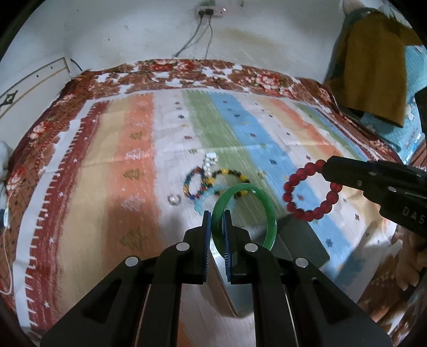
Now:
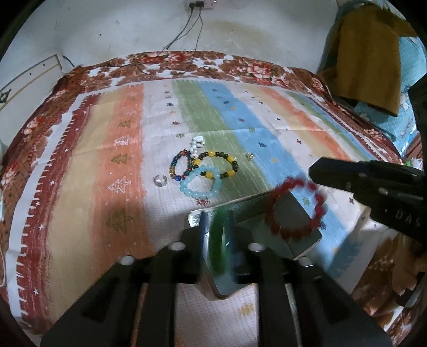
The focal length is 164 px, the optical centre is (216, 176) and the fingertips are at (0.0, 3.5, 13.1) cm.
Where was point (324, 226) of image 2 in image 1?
[330, 243]
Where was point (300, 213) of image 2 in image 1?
[310, 234]
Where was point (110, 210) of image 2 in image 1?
[124, 228]
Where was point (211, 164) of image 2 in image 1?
[225, 183]
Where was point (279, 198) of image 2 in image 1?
[290, 220]
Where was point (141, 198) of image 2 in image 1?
[156, 217]
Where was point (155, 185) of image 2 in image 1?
[170, 204]
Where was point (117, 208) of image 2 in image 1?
[132, 227]
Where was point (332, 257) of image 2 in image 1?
[337, 274]
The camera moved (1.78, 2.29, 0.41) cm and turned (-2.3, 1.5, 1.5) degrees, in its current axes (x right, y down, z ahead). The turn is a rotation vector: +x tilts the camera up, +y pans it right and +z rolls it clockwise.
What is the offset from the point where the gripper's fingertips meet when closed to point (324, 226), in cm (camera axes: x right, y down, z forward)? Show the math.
Same point in image 1: (330, 243)
Lens distortion: too large to triangulate
Depth ≈ 25.2 cm
Right of the camera ≈ 20.5 cm
Down from the camera ≈ 9.4 cm
From the fingertips = (right, down, depth) - fingertips = (20.5, 9.4, 25.2) - (0.0, 3.5, 13.1) = (20.5, 5.9, 12.1) cm
Would closing now pinch that exact spot? no
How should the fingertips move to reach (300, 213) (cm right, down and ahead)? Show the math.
Same point in image 1: (310, 234)
Lens distortion: too large to triangulate
Depth ≈ 19.1 cm
Right of the camera ≈ 11.1 cm
Down from the camera ≈ 4.9 cm
From the fingertips = (right, down, depth) - fingertips = (11.1, 4.9, 19.1) - (0.0, 3.5, 13.1) = (11.1, 1.4, 6.0) cm
Would closing now pinch that exact spot? no
